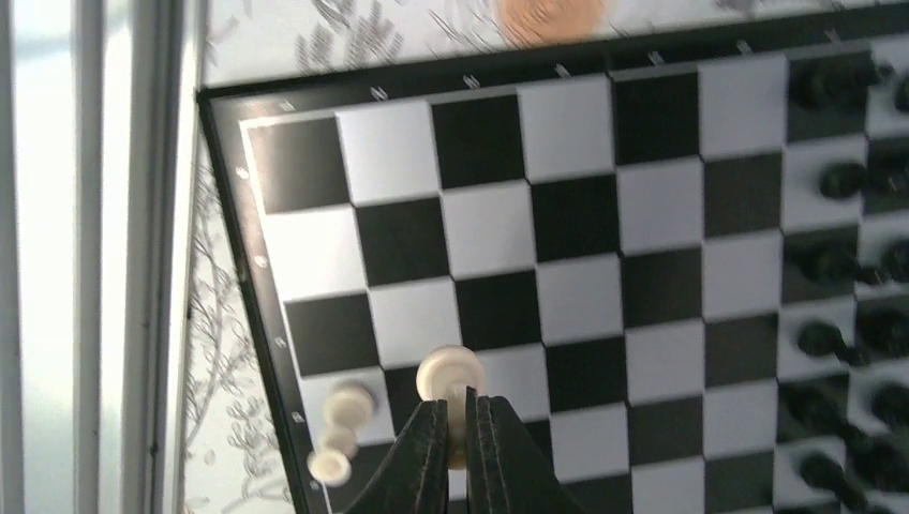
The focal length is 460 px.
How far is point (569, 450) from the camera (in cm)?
19.0
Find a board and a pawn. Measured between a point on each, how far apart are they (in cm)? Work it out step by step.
Board: at (544, 208), depth ≈ 16.8 cm
Pawn: at (822, 343), depth ≈ 18.4 cm
Gap in the image plane ≈ 12.7 cm
Depth gap = 18.4 − 16.8 = 1.6 cm
Total distance = √(gap in the image plane² + depth gap²) = √(12.7² + 1.6²) = 12.8 cm
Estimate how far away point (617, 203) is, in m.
0.17
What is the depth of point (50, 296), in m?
0.18
